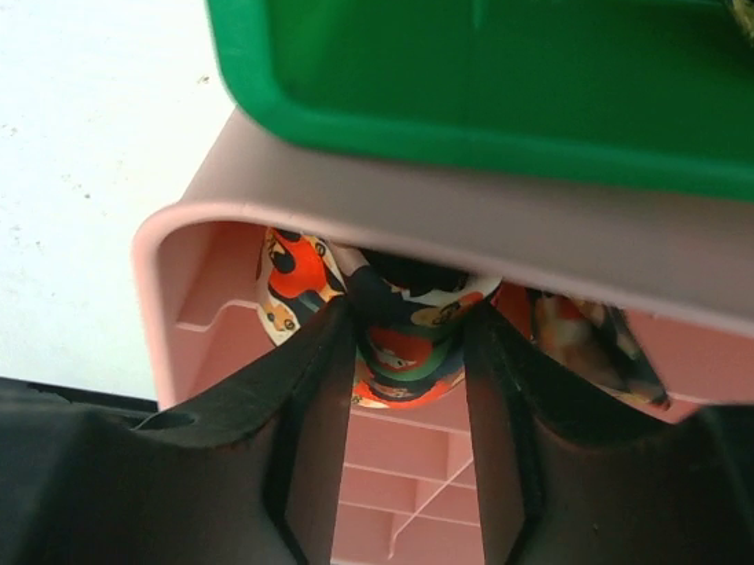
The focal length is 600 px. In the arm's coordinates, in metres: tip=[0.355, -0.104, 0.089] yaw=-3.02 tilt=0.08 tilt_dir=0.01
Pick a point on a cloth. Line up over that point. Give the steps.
Cloth: at (410, 297)
Going straight down, the gripper lands at: (408, 307)
Gap right in the picture ≈ 0.002 m
Gap up in the picture ≈ 0.019 m
Picture right, in the arm's axes = (cos(yaw), sin(yaw)) = (cos(-3.02), sin(-3.02)) = (-0.993, -0.121)
Picture up, in the arm's axes = (-sin(yaw), cos(yaw)) = (0.121, -0.993)
Move = gap right × picture right + gap up × picture up = 0.002 × (-0.993, -0.121) + 0.019 × (0.121, -0.993) = (0.000, -0.019) m
New position = tip + move = (0.355, -0.104) + (0.000, -0.019) = (0.355, -0.123) m
Distance to move = √(0.000² + (-0.019)²) = 0.019 m
Already lined up (within 0.02 m)? 0.019 < 0.02, so yes
